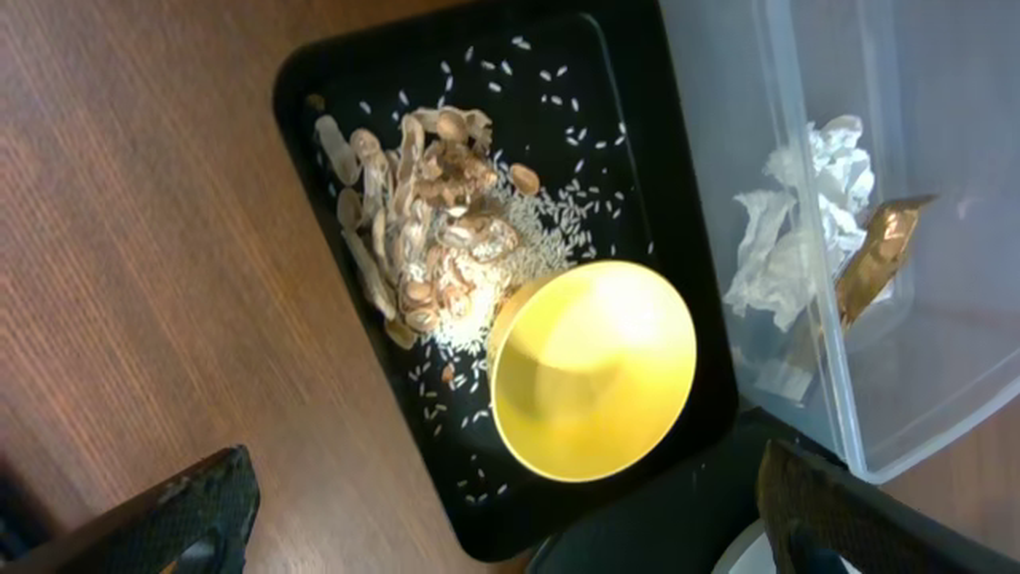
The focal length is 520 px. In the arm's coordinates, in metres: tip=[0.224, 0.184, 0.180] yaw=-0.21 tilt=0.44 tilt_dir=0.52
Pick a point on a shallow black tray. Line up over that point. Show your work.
Shallow black tray: pixel (319, 88)
Going straight down, the gripper lands at: (392, 296)
Offset right in the image ≈ -0.030 m
Offset up in the image ≈ 0.100 m
Image right, in the arm's axes = (cos(yaw), sin(yaw)) = (cos(-0.21), sin(-0.21)) = (0.978, -0.208)
Image up, in the arm's axes = (-sin(yaw), cos(yaw)) = (0.208, 0.978)
Move = offset right * image right + offset up * image up = -0.030 * (0.978, -0.208) + 0.100 * (0.208, 0.978) = (-0.009, 0.104) m
New position = tip + move = (0.224, 0.184) + (-0.009, 0.104) = (0.215, 0.288) m
Distance to move = sqrt((-0.009)^2 + 0.104^2) = 0.104 m
Already lined up (within 0.02 m)? 0.104 >= 0.02, so no
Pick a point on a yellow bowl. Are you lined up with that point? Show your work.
Yellow bowl: pixel (593, 370)
Going straight down, the gripper lands at: (392, 296)
Offset right in the image ≈ 0.117 m
Offset up in the image ≈ -0.052 m
Image right, in the arm's axes = (cos(yaw), sin(yaw)) = (cos(-0.21), sin(-0.21)) = (0.978, -0.208)
Image up, in the arm's axes = (-sin(yaw), cos(yaw)) = (0.208, 0.978)
Move = offset right * image right + offset up * image up = 0.117 * (0.978, -0.208) + (-0.052) * (0.208, 0.978) = (0.104, -0.075) m
New position = tip + move = (0.224, 0.184) + (0.104, -0.075) = (0.328, 0.109) m
Distance to move = sqrt(0.104^2 + (-0.075)^2) = 0.128 m
Lined up (within 0.02 m)? 0.128 >= 0.02, so no
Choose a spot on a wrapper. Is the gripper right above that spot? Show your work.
Wrapper: pixel (877, 254)
Going straight down, the gripper lands at: (392, 296)
Offset right in the image ≈ 0.303 m
Offset up in the image ≈ 0.019 m
Image right, in the arm's axes = (cos(yaw), sin(yaw)) = (cos(-0.21), sin(-0.21)) = (0.978, -0.208)
Image up, in the arm's axes = (-sin(yaw), cos(yaw)) = (0.208, 0.978)
Move = offset right * image right + offset up * image up = 0.303 * (0.978, -0.208) + 0.019 * (0.208, 0.978) = (0.300, -0.044) m
New position = tip + move = (0.224, 0.184) + (0.300, -0.044) = (0.524, 0.140) m
Distance to move = sqrt(0.300^2 + (-0.044)^2) = 0.303 m
Lined up (within 0.02 m)? 0.303 >= 0.02, so no
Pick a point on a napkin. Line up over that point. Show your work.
Napkin: pixel (797, 224)
Going straight down, the gripper lands at: (392, 296)
Offset right in the image ≈ 0.174 m
Offset up in the image ≈ 0.040 m
Image right, in the arm's axes = (cos(yaw), sin(yaw)) = (cos(-0.21), sin(-0.21)) = (0.978, -0.208)
Image up, in the arm's axes = (-sin(yaw), cos(yaw)) = (0.208, 0.978)
Move = offset right * image right + offset up * image up = 0.174 * (0.978, -0.208) + 0.040 * (0.208, 0.978) = (0.178, 0.003) m
New position = tip + move = (0.224, 0.184) + (0.178, 0.003) = (0.402, 0.187) m
Distance to move = sqrt(0.178^2 + 0.003^2) = 0.178 m
Already lined up (within 0.02 m)? 0.178 >= 0.02, so no
